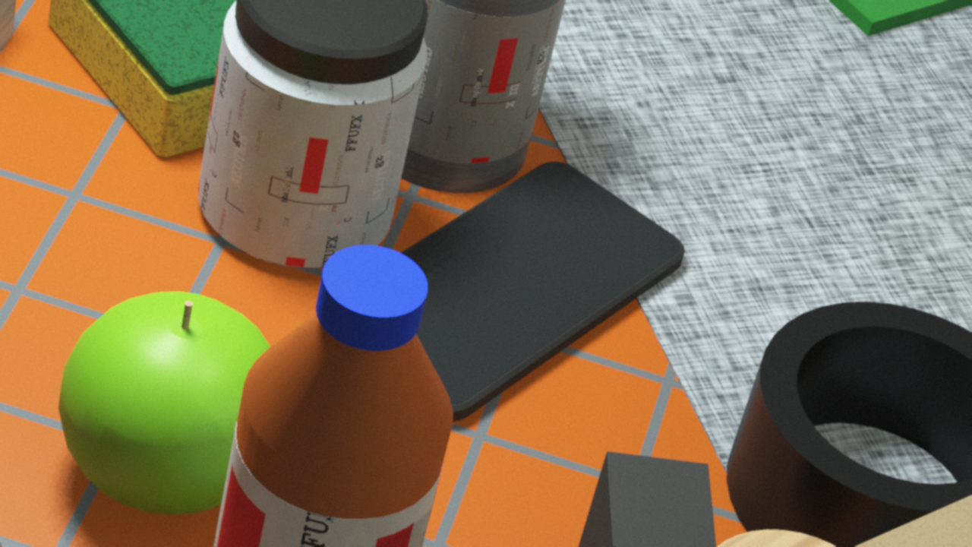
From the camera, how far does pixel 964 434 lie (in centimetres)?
103.8

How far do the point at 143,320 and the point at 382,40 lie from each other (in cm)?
14.1

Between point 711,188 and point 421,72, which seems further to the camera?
point 711,188

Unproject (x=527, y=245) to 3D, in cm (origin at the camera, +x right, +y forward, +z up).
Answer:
(1.5, 108.7, 1.1)

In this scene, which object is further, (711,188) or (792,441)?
(711,188)

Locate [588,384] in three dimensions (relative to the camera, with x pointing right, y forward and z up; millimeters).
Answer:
(37, 1050, -40)

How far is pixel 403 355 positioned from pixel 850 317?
0.808 feet

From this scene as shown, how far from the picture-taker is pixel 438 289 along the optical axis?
1.060 m

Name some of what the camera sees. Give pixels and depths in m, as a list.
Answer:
- bottle [342, 418]: 0.831 m

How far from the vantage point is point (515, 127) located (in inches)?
43.57

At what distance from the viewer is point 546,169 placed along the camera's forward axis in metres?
1.123

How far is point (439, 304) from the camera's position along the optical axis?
1054 millimetres

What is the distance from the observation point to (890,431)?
3.475ft

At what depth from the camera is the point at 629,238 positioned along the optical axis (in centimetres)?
110.1

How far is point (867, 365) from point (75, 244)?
0.939 feet

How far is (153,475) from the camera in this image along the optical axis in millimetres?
927

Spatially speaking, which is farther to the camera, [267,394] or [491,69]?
[491,69]

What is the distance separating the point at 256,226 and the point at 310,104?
6.2 cm
